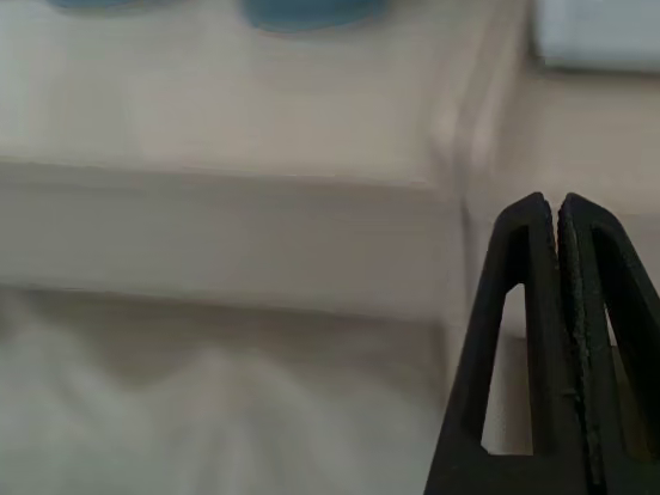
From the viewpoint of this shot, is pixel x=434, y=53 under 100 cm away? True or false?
True

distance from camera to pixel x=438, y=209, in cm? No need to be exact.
In this image, the depth of pixel x=438, y=209 is roughly 42 cm.

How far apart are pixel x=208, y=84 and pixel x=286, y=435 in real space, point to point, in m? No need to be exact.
distance from pixel x=208, y=84 to pixel x=286, y=435 is roughly 0.34 m

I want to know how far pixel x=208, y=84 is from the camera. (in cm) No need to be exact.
In camera coordinates, pixel x=208, y=84 has a depth of 53 cm.

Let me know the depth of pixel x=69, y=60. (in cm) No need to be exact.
In this image, the depth of pixel x=69, y=60 is roughly 59 cm.

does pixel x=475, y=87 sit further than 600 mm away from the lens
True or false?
False

